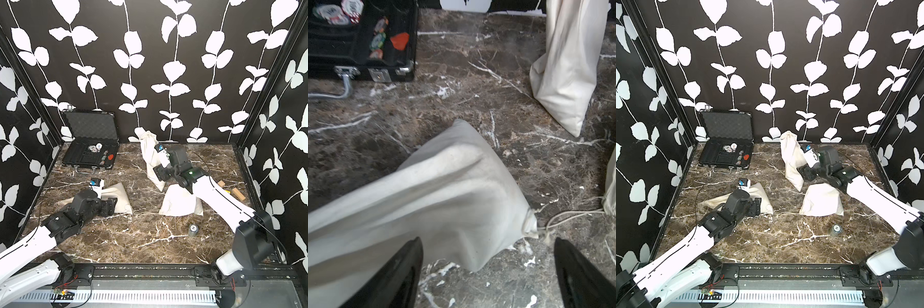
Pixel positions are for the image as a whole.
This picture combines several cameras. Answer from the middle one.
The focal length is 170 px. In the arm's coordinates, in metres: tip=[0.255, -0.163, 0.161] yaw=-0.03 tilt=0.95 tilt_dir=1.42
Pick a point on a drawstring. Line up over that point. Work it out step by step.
Drawstring: at (573, 213)
Going straight down, the gripper lands at: (474, 245)
Gap right in the picture ≈ 0.164 m
Gap up in the picture ≈ 0.042 m
Picture right, in the arm's axes = (cos(yaw), sin(yaw)) = (cos(-0.03), sin(-0.03)) = (1.000, -0.030)
Picture up, in the arm's axes = (-sin(yaw), cos(yaw)) = (0.030, 1.000)
Move = gap right × picture right + gap up × picture up = 0.164 × (1.000, -0.030) + 0.042 × (0.030, 1.000) = (0.165, 0.037) m
New position = tip + move = (0.255, -0.163) + (0.165, 0.037) = (0.420, -0.126) m
Distance to move = √(0.165² + 0.037²) = 0.169 m
Already lined up (within 0.02 m)? 0.169 ≥ 0.02, so no
